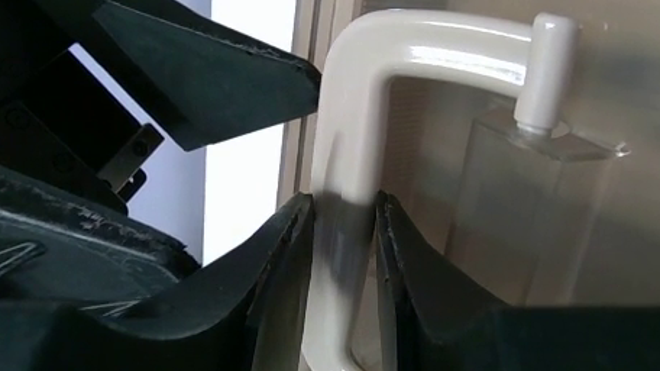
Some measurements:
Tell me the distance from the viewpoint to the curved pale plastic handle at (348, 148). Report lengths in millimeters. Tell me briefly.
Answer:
138 mm or so.
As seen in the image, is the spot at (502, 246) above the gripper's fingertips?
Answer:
No.
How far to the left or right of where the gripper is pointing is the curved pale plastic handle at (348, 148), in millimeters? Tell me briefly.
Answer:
It's 1 mm to the right.
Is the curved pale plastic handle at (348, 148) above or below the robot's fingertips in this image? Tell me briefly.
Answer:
In the image, the curved pale plastic handle at (348, 148) is above the robot's fingertips.
